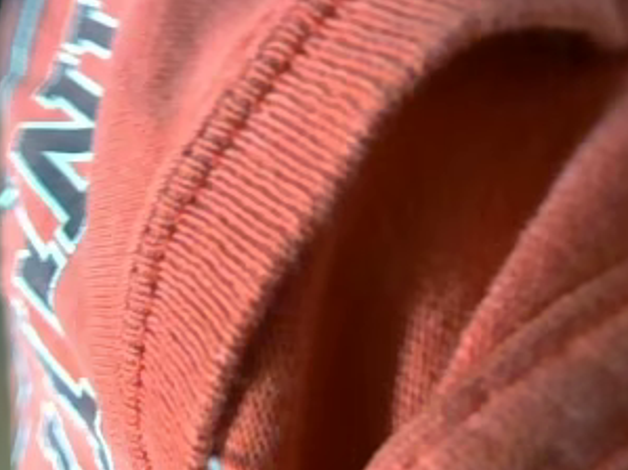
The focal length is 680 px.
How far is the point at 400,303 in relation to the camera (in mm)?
80

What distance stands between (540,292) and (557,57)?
2.7 centimetres

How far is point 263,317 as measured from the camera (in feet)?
0.249

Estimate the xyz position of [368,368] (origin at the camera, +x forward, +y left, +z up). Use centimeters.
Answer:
(8.0, -0.6, -1.6)

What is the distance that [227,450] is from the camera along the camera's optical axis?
76 millimetres

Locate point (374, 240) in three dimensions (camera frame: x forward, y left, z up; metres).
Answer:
(0.079, -0.007, -0.001)

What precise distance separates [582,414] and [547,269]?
0.016 meters

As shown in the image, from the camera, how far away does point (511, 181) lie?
0.081 meters

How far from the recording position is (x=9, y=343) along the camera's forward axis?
1.047ft

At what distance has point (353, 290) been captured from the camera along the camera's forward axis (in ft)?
0.262

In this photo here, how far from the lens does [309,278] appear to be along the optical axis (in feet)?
0.250

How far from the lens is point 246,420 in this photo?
0.076 m

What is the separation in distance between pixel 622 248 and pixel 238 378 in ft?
0.142

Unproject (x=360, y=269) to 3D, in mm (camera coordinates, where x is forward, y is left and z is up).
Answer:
(80, -5, -4)

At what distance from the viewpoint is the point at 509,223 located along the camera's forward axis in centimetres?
8.0
